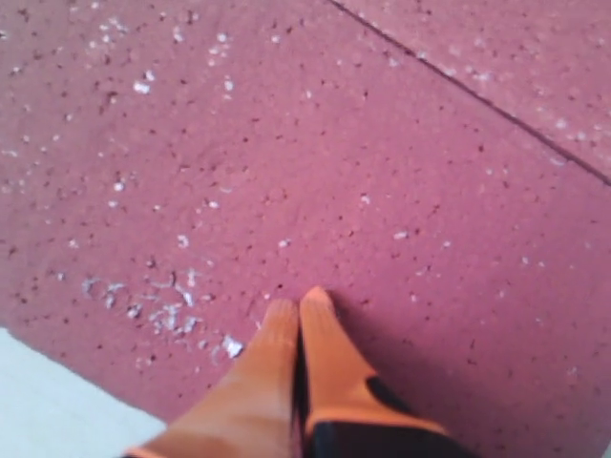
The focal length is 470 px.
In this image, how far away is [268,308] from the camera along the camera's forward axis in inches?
4.37

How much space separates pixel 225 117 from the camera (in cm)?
11.6

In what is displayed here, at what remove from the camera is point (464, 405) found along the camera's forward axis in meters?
0.121

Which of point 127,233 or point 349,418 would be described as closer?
point 349,418

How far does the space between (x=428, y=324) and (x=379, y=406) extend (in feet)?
0.168

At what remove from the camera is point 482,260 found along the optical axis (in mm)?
118

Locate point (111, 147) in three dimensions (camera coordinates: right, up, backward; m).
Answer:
(-0.047, 0.015, -0.116)

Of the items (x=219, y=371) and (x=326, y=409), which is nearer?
(x=326, y=409)

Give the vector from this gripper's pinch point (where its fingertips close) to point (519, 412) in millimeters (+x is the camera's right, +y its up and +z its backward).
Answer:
(56, -20, -1)

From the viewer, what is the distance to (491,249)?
0.385 ft

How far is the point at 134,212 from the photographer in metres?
0.117

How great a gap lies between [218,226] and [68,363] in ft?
0.167

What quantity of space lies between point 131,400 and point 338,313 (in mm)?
57

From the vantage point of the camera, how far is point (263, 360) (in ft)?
0.281

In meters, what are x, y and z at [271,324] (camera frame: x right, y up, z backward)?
(-0.007, -0.025, -0.099)

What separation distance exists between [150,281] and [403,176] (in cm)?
6.8

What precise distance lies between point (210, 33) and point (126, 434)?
0.102 meters

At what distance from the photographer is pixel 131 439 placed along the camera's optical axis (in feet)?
0.395

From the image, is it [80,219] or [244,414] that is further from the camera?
[80,219]

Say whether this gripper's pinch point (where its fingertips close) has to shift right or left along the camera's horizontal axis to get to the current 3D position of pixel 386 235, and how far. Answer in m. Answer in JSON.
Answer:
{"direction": "right", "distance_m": 0.021}

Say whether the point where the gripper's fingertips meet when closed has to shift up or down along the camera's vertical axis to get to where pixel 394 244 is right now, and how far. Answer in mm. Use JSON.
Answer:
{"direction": "up", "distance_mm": 23}

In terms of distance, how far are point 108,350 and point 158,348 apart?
0.50 inches

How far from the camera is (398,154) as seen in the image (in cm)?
11.6

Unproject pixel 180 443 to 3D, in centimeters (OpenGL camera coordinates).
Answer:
(-1.6, -3.0, -6.0)

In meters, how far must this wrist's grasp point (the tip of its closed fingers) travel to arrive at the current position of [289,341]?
0.028
